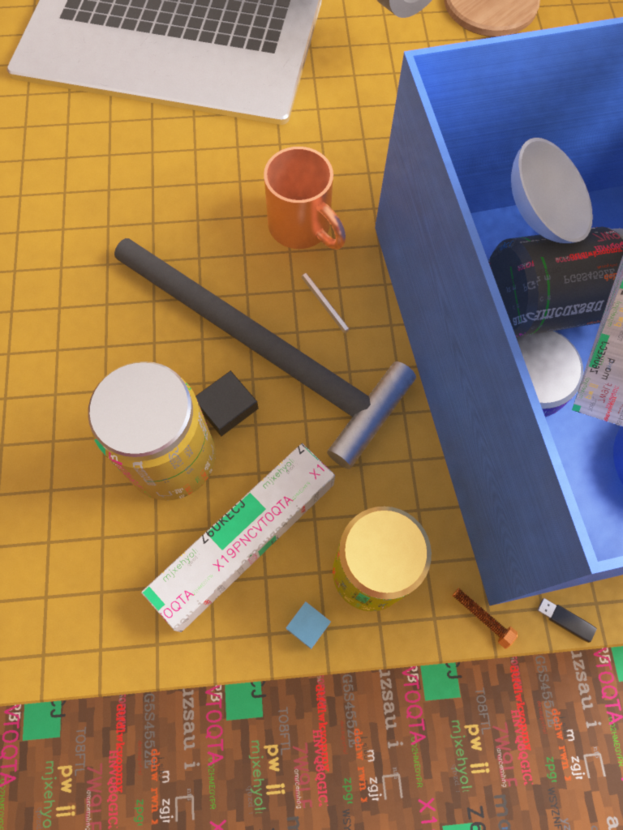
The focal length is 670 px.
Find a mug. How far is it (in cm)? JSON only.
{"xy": [301, 183], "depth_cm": 70.5}
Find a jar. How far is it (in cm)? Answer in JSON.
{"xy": [556, 280], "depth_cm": 56.5}
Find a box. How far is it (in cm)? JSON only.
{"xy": [238, 538], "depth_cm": 56.3}
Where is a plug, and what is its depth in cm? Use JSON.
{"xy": [567, 620], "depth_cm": 57.1}
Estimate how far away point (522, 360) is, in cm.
42.2
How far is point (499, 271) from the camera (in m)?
0.608
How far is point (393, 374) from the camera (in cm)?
63.0
